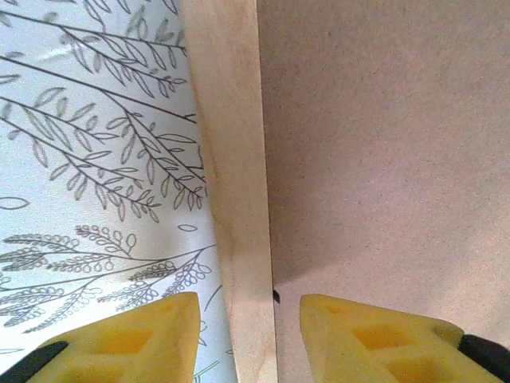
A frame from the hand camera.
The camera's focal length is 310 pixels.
**Question:** Describe the move, relative to the hand, that would put the fingertips at the board at (382, 144). [cm]
**Answer:** The arm brings its fingertips to the board at (382, 144) by translating the gripper 3.4 centimetres right, 4.5 centimetres up and 1.7 centimetres forward.

